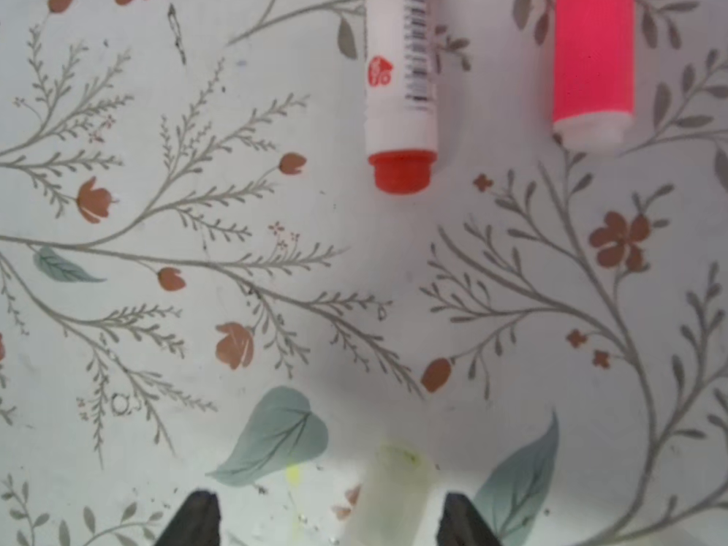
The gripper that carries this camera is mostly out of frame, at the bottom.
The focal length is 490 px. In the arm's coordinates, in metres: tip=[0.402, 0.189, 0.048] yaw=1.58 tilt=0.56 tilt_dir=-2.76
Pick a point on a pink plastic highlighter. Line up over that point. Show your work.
Pink plastic highlighter: pixel (593, 69)
Spot straight below the gripper: (350, 461)
Gap right in the image ≈ 0.054 m
Gap up in the image ≈ 0.083 m
Image right, in the arm's axes = (cos(yaw), sin(yaw)) = (cos(1.58), sin(1.58)) = (-0.009, 1.000)
Image up, in the arm's axes = (-sin(yaw), cos(yaw)) = (-1.000, -0.009)
Move = gap right × image right + gap up × image up = 0.054 × (-0.009, 1.000) + 0.083 × (-1.000, -0.009) = (-0.083, 0.053) m
Target = tip + move = (0.402, 0.189) + (-0.083, 0.053) = (0.319, 0.242) m
Distance to move = √((-0.083)² + 0.053²) = 0.098 m
Lined up to begin with (within 0.02 m)? 0.098 ≥ 0.02, so no
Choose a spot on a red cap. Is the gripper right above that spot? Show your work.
Red cap: pixel (399, 167)
Spot straight below the gripper: (350, 461)
Gap right in the image ≈ 0.015 m
Gap up in the image ≈ 0.066 m
Image right, in the arm's axes = (cos(yaw), sin(yaw)) = (cos(1.58), sin(1.58)) = (-0.009, 1.000)
Image up, in the arm's axes = (-sin(yaw), cos(yaw)) = (-1.000, -0.009)
Move = gap right × image right + gap up × image up = 0.015 × (-0.009, 1.000) + 0.066 × (-1.000, -0.009) = (-0.066, 0.014) m
Target = tip + move = (0.402, 0.189) + (-0.066, 0.014) = (0.336, 0.203) m
Distance to move = √((-0.066)² + 0.014²) = 0.067 m
Lined up (within 0.02 m)? 0.067 ≥ 0.02, so no
